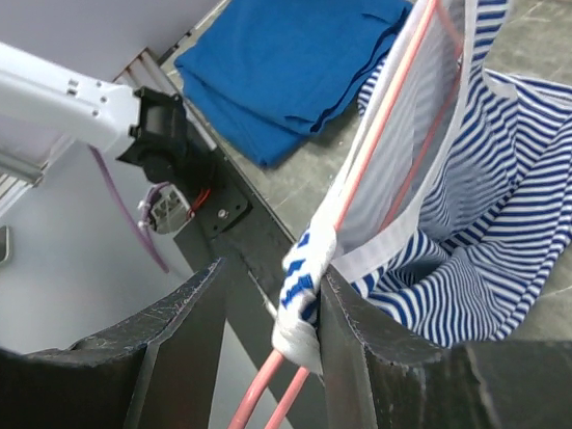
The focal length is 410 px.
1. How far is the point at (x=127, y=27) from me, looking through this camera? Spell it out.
six hundred seventy-seven millimetres
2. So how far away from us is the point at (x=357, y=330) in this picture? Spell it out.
eighty-two millimetres
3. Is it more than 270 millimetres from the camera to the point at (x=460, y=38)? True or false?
false
